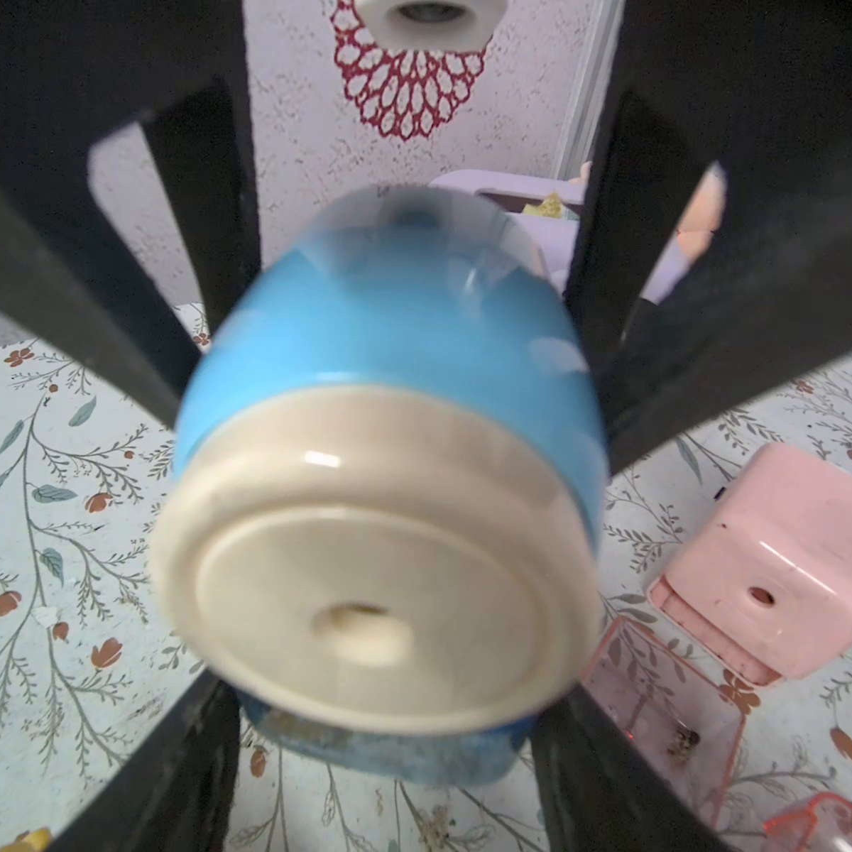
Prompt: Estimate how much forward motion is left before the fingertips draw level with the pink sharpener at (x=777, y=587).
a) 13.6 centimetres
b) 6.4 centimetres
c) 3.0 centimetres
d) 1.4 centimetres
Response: b)

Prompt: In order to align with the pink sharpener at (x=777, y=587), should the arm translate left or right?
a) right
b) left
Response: a)

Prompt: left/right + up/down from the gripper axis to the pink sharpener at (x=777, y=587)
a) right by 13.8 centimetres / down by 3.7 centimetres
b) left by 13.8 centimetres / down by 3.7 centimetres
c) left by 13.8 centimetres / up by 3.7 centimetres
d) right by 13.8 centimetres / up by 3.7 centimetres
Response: a)

